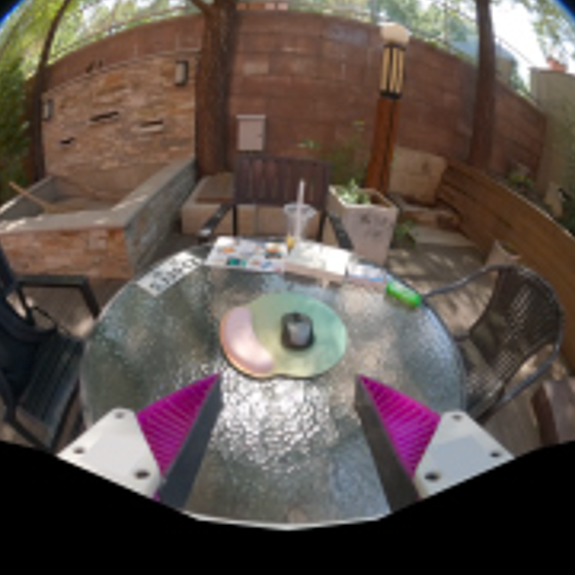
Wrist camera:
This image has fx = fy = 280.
> Depth estimate for point (x=158, y=190), please. Reply in plain English.
I'd say 2.03 m.
> Point (x=257, y=164) — depth? Reply in plain English.
About 1.30 m from the camera.
> Depth of point (x=180, y=75) from the viewer? Reply in plain English.
Maybe 2.23 m.
> camera to point (x=167, y=68) distance pls
Reply in plain English.
Its depth is about 2.24 m.
> I'd like to know the distance between point (x=167, y=68) and point (x=452, y=68). Reply in plain English.
That's roughly 3.74 m.
> Tell me which of point (x=452, y=68) and point (x=273, y=324) is more distant from the lens. Reply in plain English.
Point (x=452, y=68) is more distant.
> What's the range from the camera to point (x=467, y=225)? Reply in plain English.
2.86 m from the camera.
